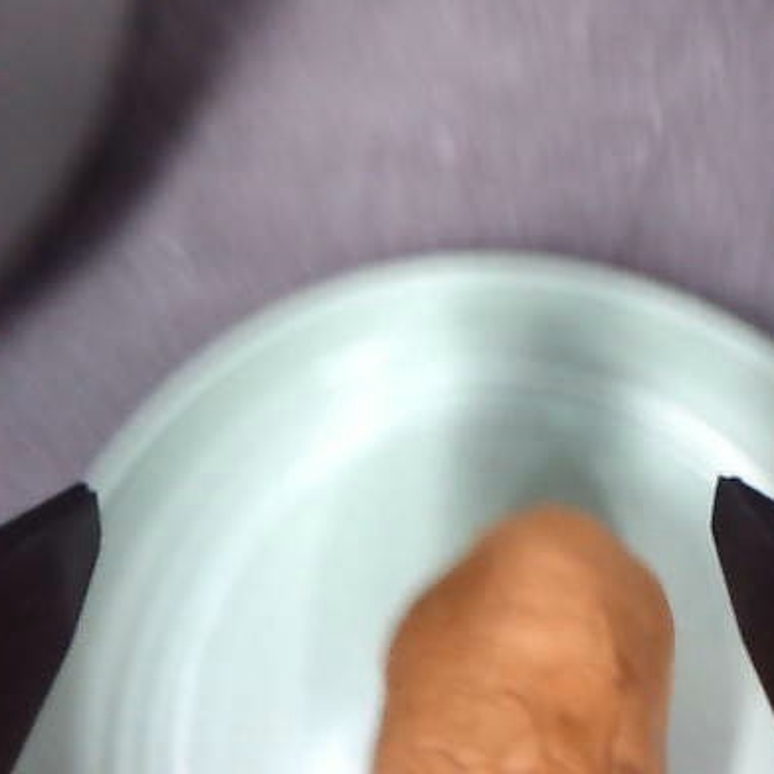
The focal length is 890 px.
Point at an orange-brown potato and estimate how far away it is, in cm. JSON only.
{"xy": [529, 666], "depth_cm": 14.3}
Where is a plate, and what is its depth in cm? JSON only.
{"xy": [325, 458], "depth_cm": 21.1}
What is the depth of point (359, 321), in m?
0.205
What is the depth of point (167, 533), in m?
0.209
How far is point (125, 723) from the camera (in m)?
0.202
